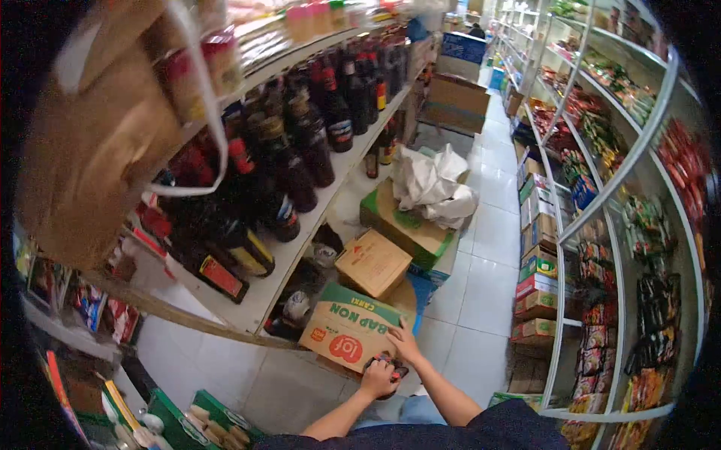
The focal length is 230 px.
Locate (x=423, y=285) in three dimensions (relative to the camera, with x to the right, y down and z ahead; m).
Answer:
(0.218, 0.227, 0.864)

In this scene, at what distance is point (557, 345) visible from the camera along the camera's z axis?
0.643 meters

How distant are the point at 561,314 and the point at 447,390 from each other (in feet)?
2.663

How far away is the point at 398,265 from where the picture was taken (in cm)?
68.0

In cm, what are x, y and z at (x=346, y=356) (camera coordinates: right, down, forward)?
(-5.5, 35.2, 55.3)

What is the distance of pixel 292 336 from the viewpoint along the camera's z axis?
59.5 cm

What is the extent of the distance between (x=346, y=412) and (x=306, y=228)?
1.465 feet

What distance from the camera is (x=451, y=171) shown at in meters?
0.748

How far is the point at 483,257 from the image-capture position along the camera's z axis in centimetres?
147.8

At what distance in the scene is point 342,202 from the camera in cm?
102.6

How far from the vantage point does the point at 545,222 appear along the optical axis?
1152 mm

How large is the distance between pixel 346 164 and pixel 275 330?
537 mm

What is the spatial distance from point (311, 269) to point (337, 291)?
151mm

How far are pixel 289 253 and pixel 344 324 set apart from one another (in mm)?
258

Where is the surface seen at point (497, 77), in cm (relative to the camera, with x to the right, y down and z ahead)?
(182.7, -211.0, 234.8)

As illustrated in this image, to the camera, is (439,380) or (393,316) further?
(393,316)

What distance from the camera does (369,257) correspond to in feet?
2.352

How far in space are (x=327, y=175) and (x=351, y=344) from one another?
46.4 cm

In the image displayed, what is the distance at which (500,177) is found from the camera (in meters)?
2.154
